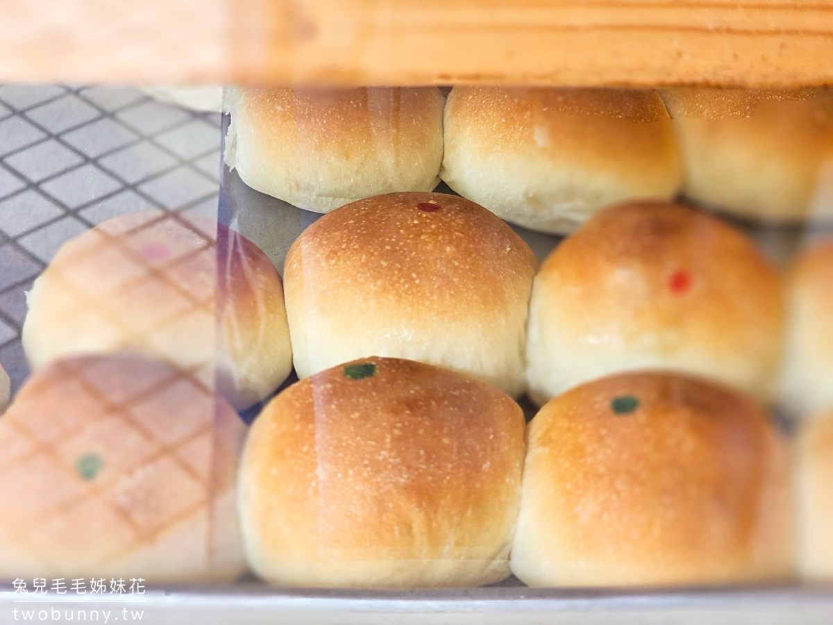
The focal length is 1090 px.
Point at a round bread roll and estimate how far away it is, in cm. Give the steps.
Pixel: (382, 478)
Edge pixels: (241, 496), (521, 463)
Size in pixels = √((521 − 241)² + (496 − 463)²) = 282 px
Real size ≈ 8.3 cm
Distance from the camera = focal length × real size / size in pixels = 1090 × 8.3 / 282 = 32.1 cm
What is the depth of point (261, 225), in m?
0.320
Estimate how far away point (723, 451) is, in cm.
27.6
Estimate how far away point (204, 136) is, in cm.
30.8
